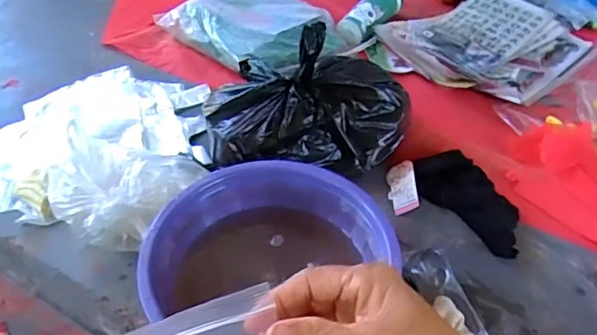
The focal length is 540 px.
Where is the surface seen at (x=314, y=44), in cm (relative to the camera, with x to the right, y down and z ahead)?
(2.1, -15.7, 68.4)

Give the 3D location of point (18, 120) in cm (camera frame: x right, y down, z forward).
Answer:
(-50.5, -8.4, 96.8)

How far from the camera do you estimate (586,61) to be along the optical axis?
1.039 metres

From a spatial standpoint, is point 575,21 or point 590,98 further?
point 575,21

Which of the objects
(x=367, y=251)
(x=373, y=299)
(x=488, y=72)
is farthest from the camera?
(x=488, y=72)

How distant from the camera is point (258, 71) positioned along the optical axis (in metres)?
0.842

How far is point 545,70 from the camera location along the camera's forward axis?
3.365 ft

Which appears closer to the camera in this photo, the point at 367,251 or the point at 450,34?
the point at 367,251

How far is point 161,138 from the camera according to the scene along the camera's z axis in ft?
2.946

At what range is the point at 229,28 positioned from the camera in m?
1.021

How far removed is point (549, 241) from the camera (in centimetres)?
76.0

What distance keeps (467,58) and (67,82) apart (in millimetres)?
768

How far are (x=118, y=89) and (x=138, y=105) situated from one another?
0.223ft

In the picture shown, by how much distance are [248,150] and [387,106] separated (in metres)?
0.219

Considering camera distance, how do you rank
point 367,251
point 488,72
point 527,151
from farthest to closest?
point 488,72 > point 527,151 > point 367,251

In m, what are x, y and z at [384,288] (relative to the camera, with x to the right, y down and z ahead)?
(0.045, 0.064, 0.282)

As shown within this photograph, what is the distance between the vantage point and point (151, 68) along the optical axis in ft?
3.547

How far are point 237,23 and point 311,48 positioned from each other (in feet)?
1.280

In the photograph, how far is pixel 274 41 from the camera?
99.6cm

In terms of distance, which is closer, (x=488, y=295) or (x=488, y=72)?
(x=488, y=295)

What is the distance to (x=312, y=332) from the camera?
0.265 m

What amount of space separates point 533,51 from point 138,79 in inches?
30.37

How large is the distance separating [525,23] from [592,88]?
24.1 cm
